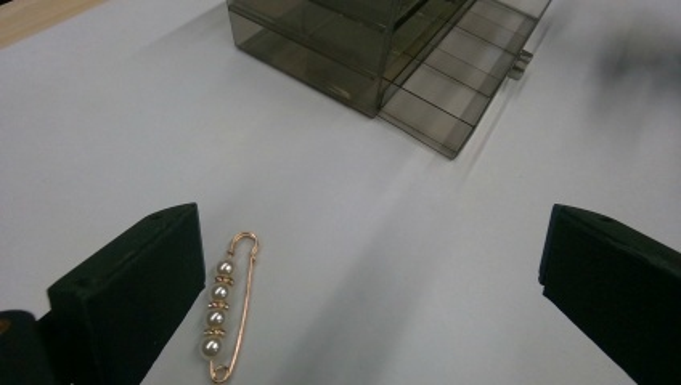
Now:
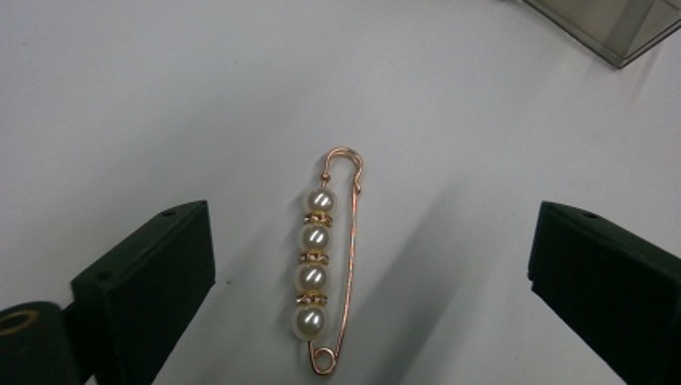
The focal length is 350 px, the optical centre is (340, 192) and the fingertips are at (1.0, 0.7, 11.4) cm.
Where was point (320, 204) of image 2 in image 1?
[225, 270]
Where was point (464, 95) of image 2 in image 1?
[337, 188]
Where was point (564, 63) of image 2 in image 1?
[413, 159]
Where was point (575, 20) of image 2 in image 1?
[422, 129]
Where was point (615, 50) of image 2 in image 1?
[451, 147]
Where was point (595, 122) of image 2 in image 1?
[433, 199]
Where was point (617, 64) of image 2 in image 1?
[451, 157]
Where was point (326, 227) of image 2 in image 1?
[227, 285]
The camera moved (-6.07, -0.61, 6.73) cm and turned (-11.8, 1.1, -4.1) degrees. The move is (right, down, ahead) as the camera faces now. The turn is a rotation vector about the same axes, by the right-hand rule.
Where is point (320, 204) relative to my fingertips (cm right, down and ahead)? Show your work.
Same point in image 1: (225, 270)
Lens distortion: small
Without the rotation = (225, 270) rotated by (11.8, -1.1, 4.1) degrees = (217, 189)
Disparity in x = 217 − 320 = -103 px
Pixels from centre = 217 − 340 = -123 px
Depth = (focal length × move right − pixels from centre × move ahead) / disparity = (350 × (-6.07) − (-123) × 6.73) / (-103) = (-2124.5 − (-827.79)) / (-103) = -1296.71 / (-103) = 12.6 cm
Right of the camera = (x − centre x) × depth / focal length = (320 − 340) × 12.6 / 350 = -0.7 cm
Down from the camera = (y − centre y) × depth / focal length = (204 − 192) × 12.6 / 350 = 0.4 cm
From the fingertips = (right, down, depth) − fingertips = (-0.7, 0.4, 12.6) − (1.0, 0.7, 11.4) = (-1.7, -0.3, 1.2) cm
If I closed now, would that point be between the fingertips? maybe
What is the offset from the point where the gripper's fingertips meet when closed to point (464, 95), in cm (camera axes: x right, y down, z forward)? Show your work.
Same point in image 1: (337, 188)
Lens distortion: small
Without the rotation = (337, 188) rotated by (11.8, -1.1, 4.1) degrees = (333, 114)
Disparity in x = 333 − 464 = -131 px
Pixels from centre = 333 − 340 = -7 px
Depth = (focal length × move right − pixels from centre × move ahead) / disparity = (350 × (-6.07) − (-7) × 6.73) / (-131) = (-2124.5 − (-47.11)) / (-131) = -2077.39 / (-131) = 15.9 cm
Right of the camera = (x − centre x) × depth / focal length = (464 − 340) × 15.9 / 350 = 5.6 cm
Down from the camera = (y − centre y) × depth / focal length = (95 − 192) × 15.9 / 350 = -4.4 cm
From the fingertips = (right, down, depth) − fingertips = (5.6, -4.4, 15.9) − (1.0, 0.7, 11.4) = (4.6, -5.1, 4.5) cm
If I closed now, would that point be between the fingertips? no
